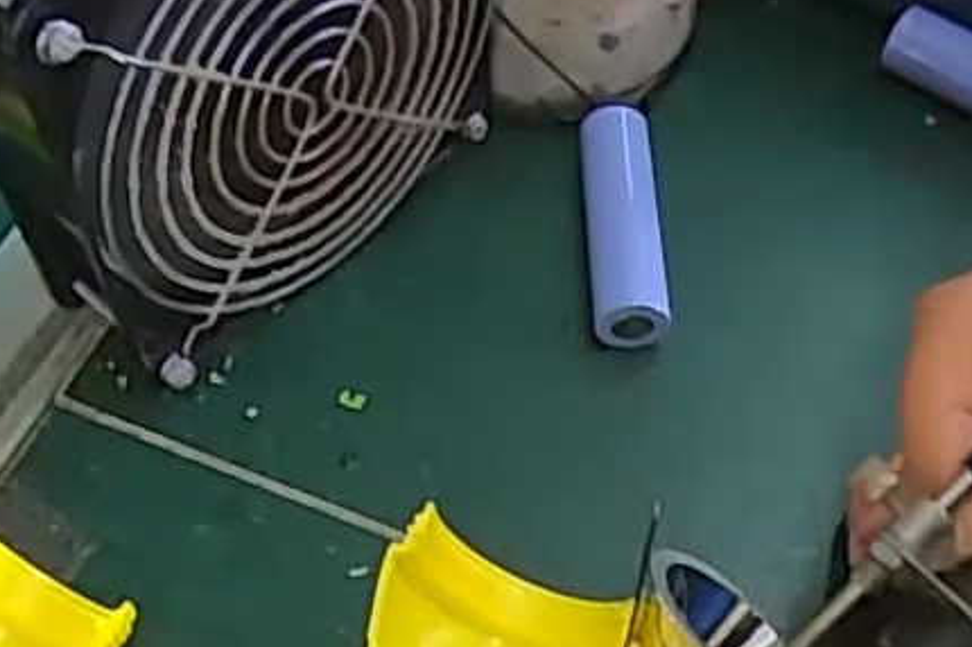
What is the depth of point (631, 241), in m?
0.330
